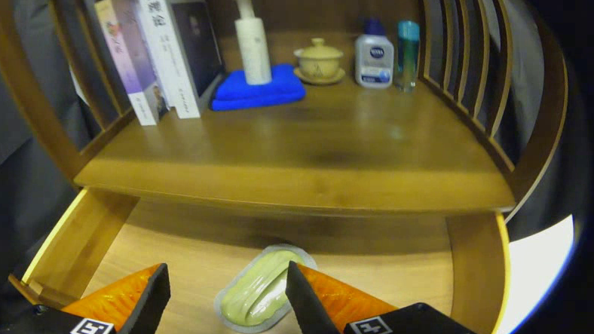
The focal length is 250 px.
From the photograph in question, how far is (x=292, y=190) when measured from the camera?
210 millimetres

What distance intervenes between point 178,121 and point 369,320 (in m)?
0.34

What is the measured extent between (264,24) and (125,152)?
349 millimetres

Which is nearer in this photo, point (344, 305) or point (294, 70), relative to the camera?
point (344, 305)

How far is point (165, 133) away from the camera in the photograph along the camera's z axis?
287 millimetres

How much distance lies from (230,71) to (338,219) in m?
0.36

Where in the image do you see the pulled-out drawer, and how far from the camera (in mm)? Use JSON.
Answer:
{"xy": [75, 245], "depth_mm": 193}

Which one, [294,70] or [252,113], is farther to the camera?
[294,70]

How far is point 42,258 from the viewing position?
0.14 m

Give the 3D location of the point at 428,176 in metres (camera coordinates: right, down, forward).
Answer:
(0.133, 0.010, 0.220)

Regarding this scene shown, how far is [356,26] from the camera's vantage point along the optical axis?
0.38 metres

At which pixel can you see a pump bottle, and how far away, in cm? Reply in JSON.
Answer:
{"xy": [252, 41], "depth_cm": 31.9}

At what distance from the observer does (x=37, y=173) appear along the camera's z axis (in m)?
0.44

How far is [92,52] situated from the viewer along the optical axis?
218 millimetres

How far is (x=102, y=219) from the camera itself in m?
0.25

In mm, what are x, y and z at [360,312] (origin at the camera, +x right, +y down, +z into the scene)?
(33, 70, 88)

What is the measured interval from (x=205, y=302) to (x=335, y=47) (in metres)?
0.50

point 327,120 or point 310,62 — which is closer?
point 327,120

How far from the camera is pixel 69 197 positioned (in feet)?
1.86
